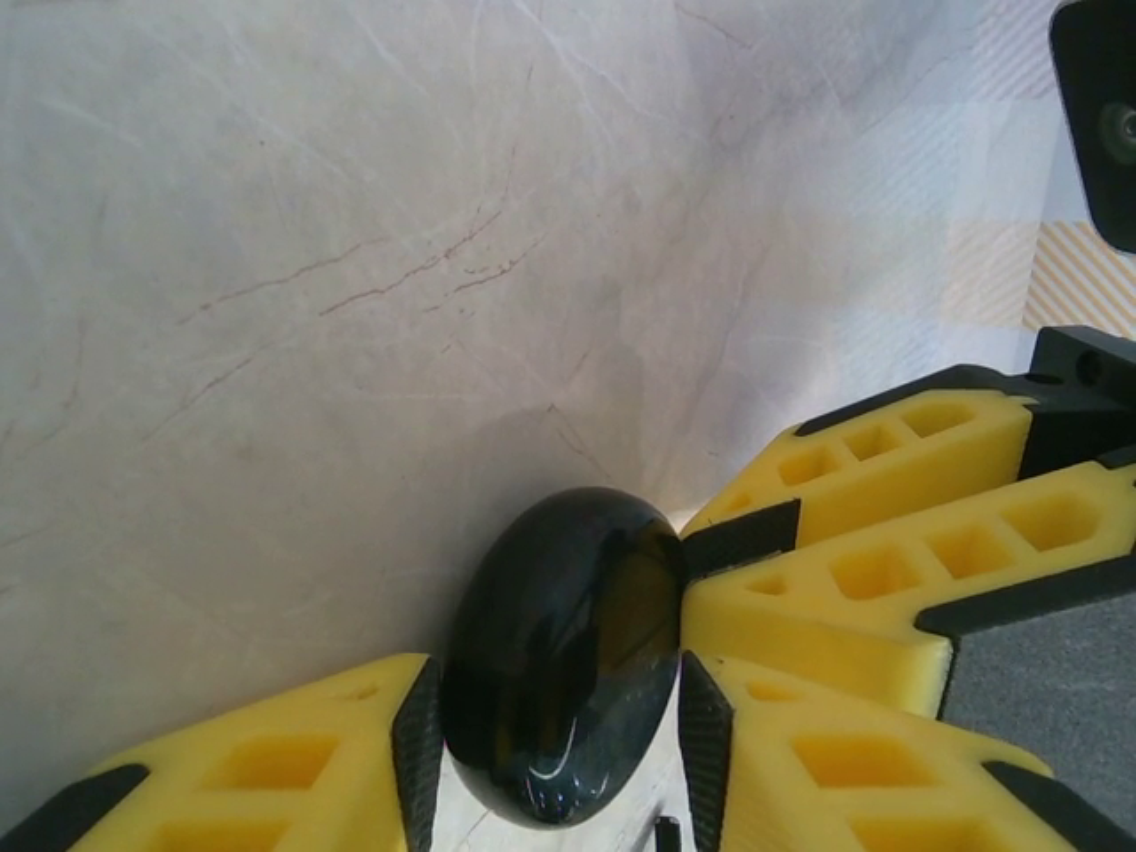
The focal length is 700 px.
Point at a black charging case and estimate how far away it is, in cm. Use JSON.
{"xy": [560, 659], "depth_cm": 8.7}
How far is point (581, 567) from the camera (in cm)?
9.2
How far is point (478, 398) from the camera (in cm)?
9.5
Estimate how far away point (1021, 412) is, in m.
0.114
